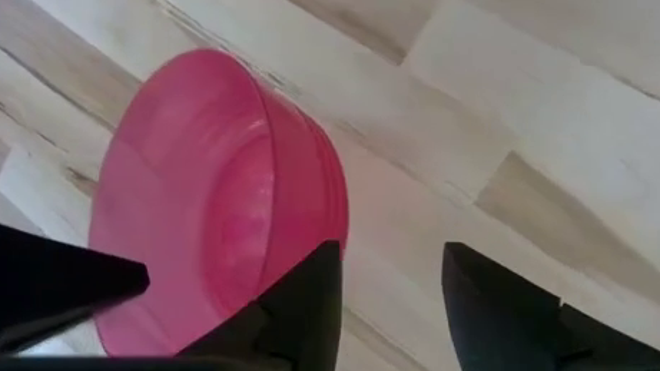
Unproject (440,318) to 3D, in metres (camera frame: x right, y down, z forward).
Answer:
(0.057, 0.069, 0.238)

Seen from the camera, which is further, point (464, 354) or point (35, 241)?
point (35, 241)

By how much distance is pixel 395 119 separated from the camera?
247 mm

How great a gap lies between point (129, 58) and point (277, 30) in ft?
0.361

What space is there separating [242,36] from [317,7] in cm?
5.0

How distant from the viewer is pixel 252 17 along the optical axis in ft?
0.920

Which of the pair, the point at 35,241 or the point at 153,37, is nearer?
the point at 35,241

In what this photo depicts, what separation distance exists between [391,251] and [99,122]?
0.220m

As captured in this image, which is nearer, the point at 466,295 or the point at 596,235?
the point at 466,295

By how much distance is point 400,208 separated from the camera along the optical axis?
246mm

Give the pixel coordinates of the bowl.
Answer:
[209, 201]

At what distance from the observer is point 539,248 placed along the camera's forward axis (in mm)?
220

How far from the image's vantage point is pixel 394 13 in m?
0.248

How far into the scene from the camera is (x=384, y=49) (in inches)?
9.83

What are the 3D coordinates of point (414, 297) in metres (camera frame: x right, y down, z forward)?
(0.045, 0.059, 0.243)

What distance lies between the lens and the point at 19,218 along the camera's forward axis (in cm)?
35.2

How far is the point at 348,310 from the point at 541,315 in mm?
195

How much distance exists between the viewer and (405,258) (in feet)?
0.802
